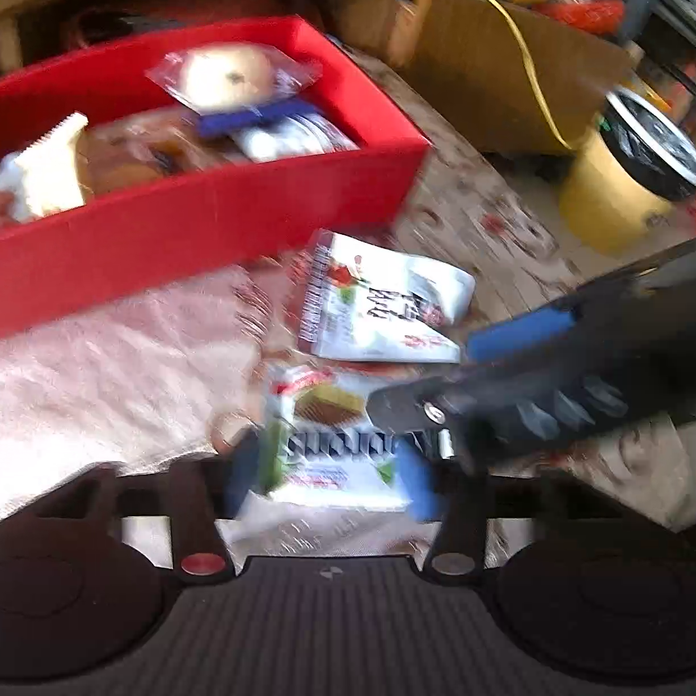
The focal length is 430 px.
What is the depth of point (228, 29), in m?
0.249
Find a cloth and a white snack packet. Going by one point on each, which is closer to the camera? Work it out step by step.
Cloth: at (64, 377), depth ≈ 17.8 cm
White snack packet: at (376, 306), depth ≈ 21.2 cm
Depths: 17.8 < 21.2
Closer: cloth
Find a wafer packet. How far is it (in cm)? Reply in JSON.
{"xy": [333, 439], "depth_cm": 17.2}
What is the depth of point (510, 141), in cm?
55.4
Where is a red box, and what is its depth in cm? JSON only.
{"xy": [150, 248], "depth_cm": 18.1}
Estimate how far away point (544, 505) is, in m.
0.076
